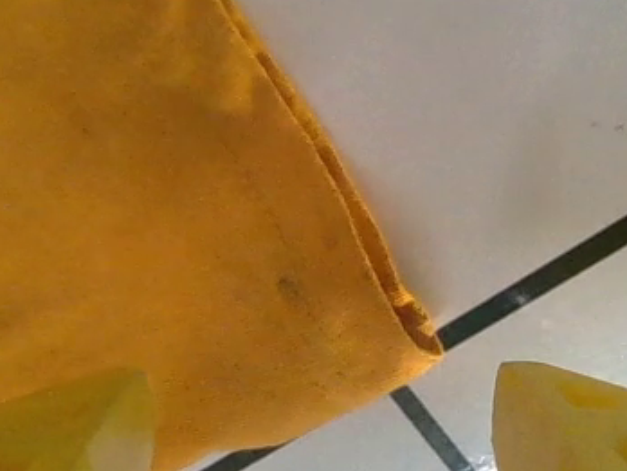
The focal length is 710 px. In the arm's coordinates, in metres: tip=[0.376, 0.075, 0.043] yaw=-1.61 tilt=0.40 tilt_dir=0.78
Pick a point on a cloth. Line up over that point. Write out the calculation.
Cloth: pixel (27, 166)
Spot straight below the gripper: (367, 315)
Offset right in the image ~ -0.060 m
Offset up in the image ~ 0.024 m
Image right, in the arm's axes = (cos(yaw), sin(yaw)) = (cos(-1.61), sin(-1.61)) = (-0.039, -0.999)
Image up, in the arm's axes = (-sin(yaw), cos(yaw)) = (0.999, -0.039)
Move = offset right * image right + offset up * image up = -0.060 * (-0.039, -0.999) + 0.024 * (0.999, -0.039) = (0.026, 0.059) m
New position = tip + move = (0.376, 0.075) + (0.026, 0.059) = (0.402, 0.134) m
Length of the move = sqrt(0.026**2 + 0.059**2) = 0.064 m
Lined up before moving (within 0.02 m)? 0.064 >= 0.02, so no
